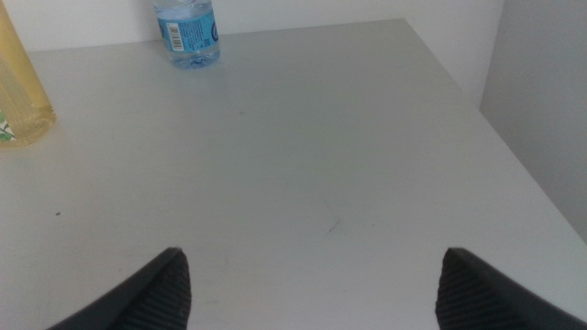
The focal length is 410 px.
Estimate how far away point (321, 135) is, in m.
0.388
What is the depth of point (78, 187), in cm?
35.0
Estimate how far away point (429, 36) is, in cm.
64.2
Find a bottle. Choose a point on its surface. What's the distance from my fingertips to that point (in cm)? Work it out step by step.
Where the fingertips would meet: pixel (316, 274), depth ≈ 11.9 cm
Bottle: pixel (186, 19), depth ≈ 48.5 cm
Ahead = object depth − fingertip depth = 48.5 − 11.9 = 36.6 cm
Right of the fingertips ≈ -13.1 cm
Down from the fingertips ≈ -20.0 cm
Distance = √(ahead² + right² + down²) = √(36.6² + (-13.1)² + (-20.0)²) = 43.7 cm
